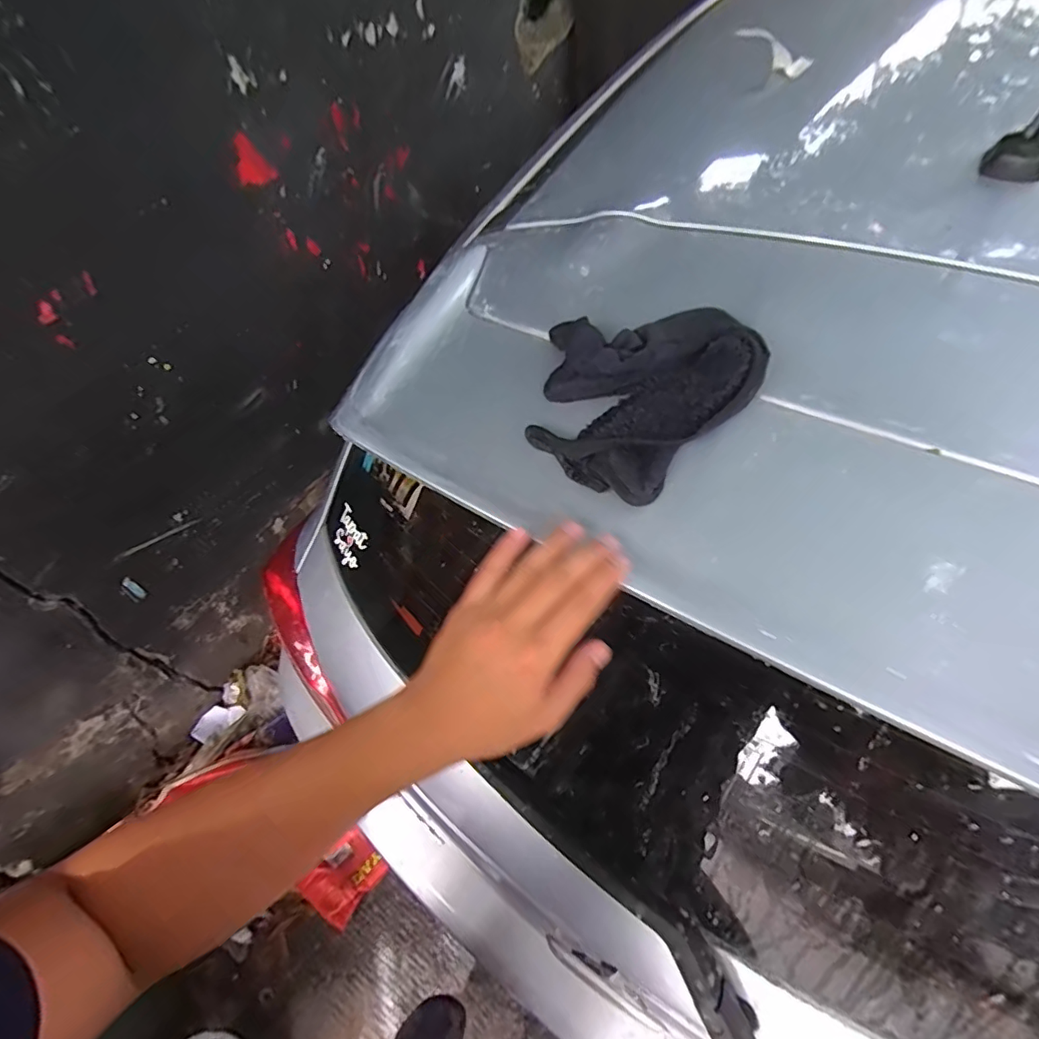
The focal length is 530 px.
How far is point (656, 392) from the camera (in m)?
0.40
